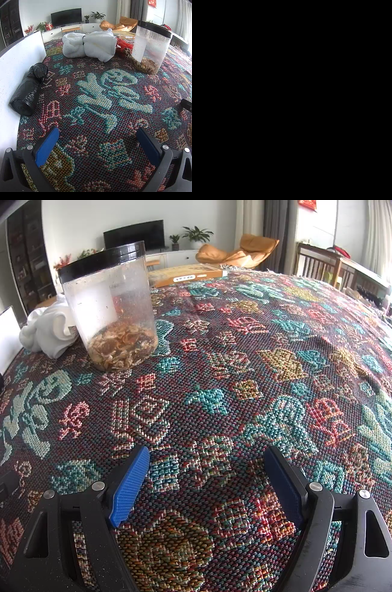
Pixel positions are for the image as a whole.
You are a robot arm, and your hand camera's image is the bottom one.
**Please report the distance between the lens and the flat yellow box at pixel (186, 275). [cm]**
around 39.2 centimetres

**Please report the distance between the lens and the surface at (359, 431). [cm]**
around 12.1 centimetres

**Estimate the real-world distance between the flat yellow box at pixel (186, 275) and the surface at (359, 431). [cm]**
around 46.2 centimetres

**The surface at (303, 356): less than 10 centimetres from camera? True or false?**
false

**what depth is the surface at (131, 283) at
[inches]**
around 5.5 inches

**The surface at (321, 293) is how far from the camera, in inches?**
around 15.4 inches

